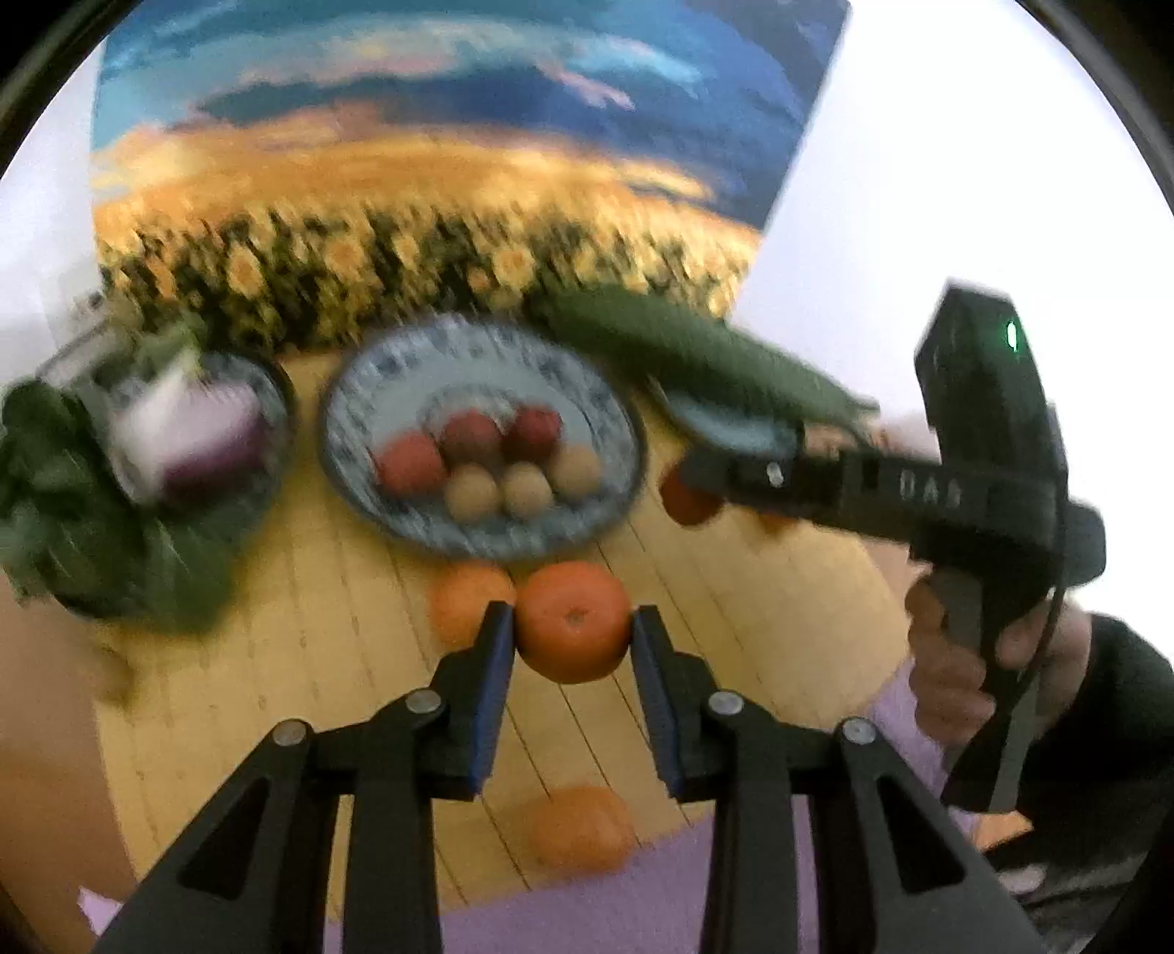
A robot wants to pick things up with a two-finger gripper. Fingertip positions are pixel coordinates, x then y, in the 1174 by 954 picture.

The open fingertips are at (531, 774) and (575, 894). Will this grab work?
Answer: Yes

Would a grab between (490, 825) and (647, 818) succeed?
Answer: Yes

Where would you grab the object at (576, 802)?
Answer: [[550, 892], [594, 759]]

